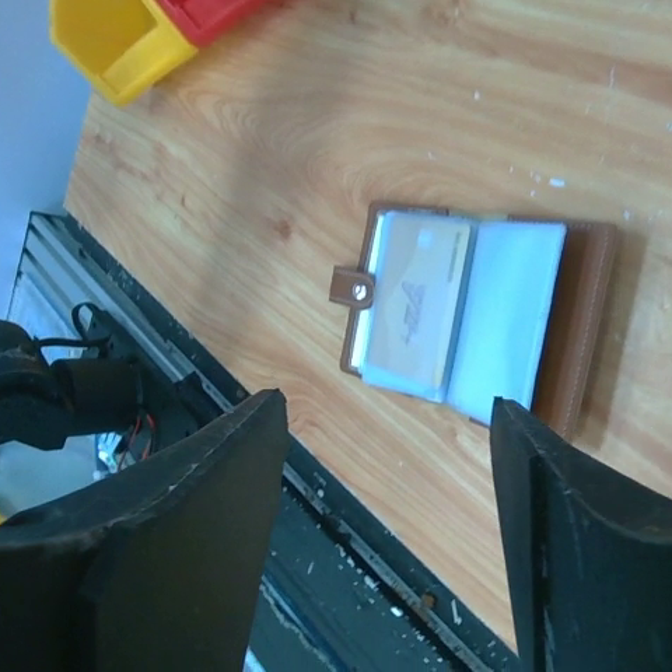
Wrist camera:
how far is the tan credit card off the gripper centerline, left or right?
1.2 centimetres right
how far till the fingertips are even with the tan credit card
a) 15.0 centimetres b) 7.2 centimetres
a
